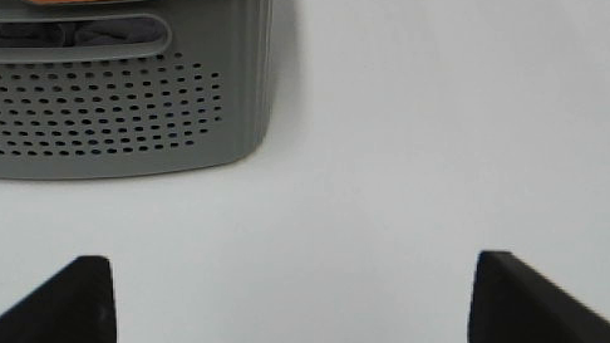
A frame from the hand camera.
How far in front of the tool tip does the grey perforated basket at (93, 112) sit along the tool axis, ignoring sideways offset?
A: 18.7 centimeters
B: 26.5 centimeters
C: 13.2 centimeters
B

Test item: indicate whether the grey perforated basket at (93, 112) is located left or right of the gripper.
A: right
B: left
B

